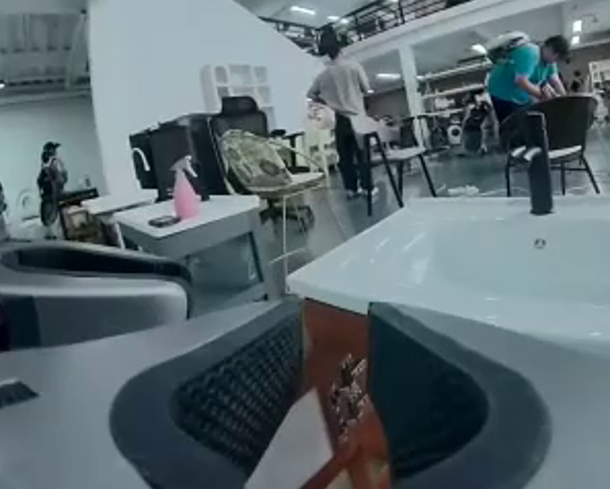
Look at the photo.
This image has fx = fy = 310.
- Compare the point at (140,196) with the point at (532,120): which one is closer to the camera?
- The point at (532,120).
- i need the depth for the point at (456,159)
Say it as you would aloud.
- Four hundred three centimetres.
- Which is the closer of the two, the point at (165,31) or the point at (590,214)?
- The point at (590,214).
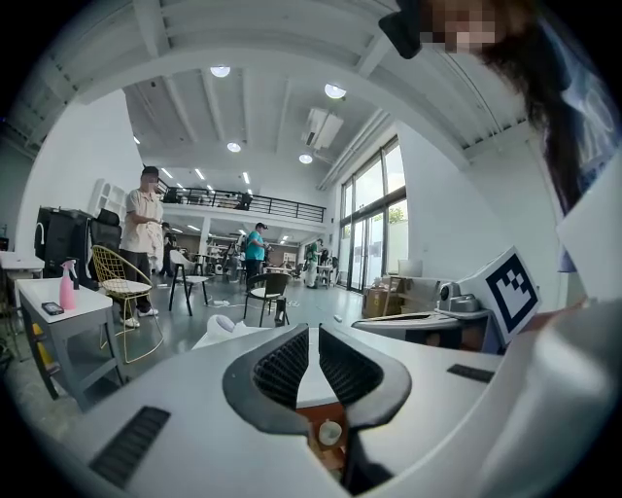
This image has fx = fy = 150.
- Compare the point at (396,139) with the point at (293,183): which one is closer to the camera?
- The point at (396,139).
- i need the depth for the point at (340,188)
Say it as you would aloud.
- Five hundred ninety-seven centimetres.
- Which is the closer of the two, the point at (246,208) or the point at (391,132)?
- The point at (391,132).
